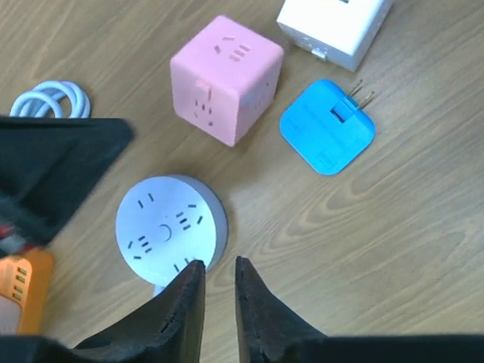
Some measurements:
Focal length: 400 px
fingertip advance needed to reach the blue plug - 17 cm
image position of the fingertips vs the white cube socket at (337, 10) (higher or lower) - lower
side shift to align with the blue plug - right 8 cm
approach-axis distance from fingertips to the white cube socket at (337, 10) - 18 cm
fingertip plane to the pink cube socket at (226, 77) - 16 cm
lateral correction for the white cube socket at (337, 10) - right
